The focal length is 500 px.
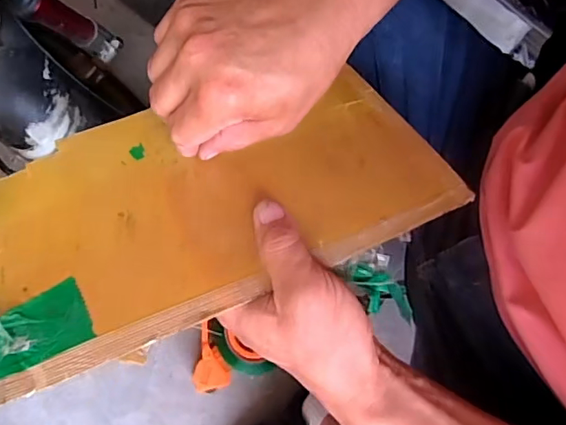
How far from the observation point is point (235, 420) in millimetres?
726

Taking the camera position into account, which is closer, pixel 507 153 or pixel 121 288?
pixel 121 288

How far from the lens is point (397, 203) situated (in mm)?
345

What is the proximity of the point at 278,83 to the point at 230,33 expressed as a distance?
38 millimetres

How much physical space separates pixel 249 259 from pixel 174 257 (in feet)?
0.15

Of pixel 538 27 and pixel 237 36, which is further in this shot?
pixel 538 27

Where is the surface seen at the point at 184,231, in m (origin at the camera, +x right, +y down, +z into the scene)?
(-0.064, 0.011, 0.321)

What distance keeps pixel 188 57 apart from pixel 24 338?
18.0 centimetres

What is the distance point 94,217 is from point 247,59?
0.483ft

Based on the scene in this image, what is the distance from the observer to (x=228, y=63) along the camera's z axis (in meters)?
0.26

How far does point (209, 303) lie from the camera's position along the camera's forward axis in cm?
29.9

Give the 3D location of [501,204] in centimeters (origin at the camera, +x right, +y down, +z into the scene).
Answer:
(15.5, -0.8, 37.7)

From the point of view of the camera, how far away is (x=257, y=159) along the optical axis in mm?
357

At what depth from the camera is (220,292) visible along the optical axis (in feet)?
1.00

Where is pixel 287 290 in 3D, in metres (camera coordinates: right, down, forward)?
(0.001, 0.043, 0.294)

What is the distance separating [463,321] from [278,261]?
22.7 centimetres

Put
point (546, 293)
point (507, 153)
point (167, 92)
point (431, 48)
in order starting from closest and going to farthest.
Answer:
point (167, 92)
point (546, 293)
point (507, 153)
point (431, 48)

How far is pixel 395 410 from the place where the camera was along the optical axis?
309 millimetres

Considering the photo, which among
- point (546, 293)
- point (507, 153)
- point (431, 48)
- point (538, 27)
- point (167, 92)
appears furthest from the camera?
point (538, 27)

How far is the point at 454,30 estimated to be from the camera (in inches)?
18.01

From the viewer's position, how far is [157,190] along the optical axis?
337mm

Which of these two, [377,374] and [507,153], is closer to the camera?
[377,374]

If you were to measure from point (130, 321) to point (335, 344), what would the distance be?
0.380 feet
